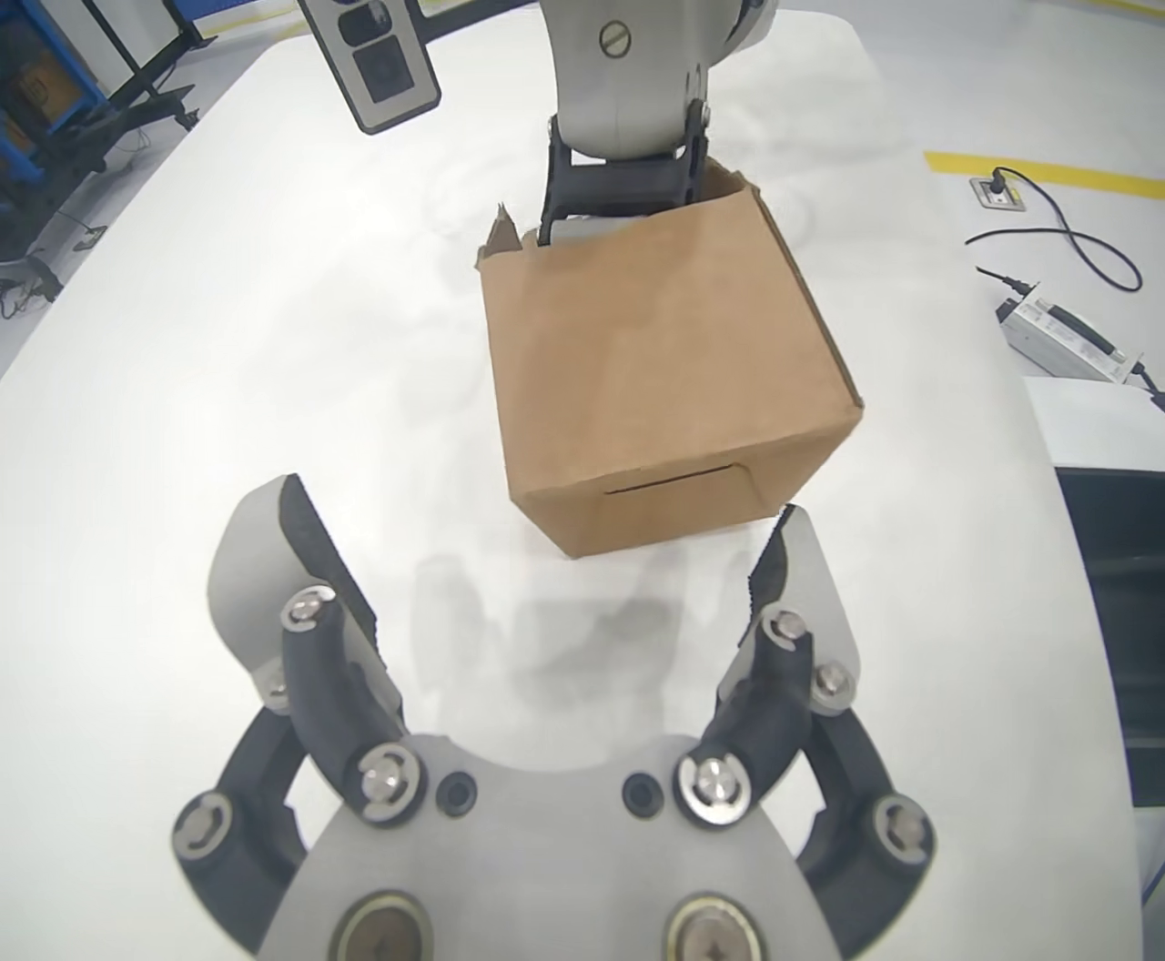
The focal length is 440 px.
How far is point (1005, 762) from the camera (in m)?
0.134
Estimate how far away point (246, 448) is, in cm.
21.2
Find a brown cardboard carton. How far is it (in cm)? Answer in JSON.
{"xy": [673, 385], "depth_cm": 11.0}
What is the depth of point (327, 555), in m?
0.091
